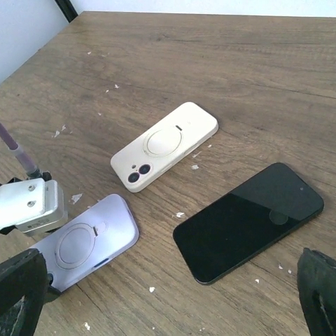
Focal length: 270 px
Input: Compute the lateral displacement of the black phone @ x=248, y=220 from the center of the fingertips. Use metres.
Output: right: 0.078 metres
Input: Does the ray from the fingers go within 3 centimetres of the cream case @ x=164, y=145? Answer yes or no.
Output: no
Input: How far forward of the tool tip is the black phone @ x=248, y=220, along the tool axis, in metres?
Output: approx. 0.159 metres
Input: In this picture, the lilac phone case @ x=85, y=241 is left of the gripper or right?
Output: left
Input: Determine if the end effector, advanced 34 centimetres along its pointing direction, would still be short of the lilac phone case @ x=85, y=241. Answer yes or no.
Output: no
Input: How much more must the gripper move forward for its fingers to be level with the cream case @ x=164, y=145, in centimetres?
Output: approx. 27.8 centimetres
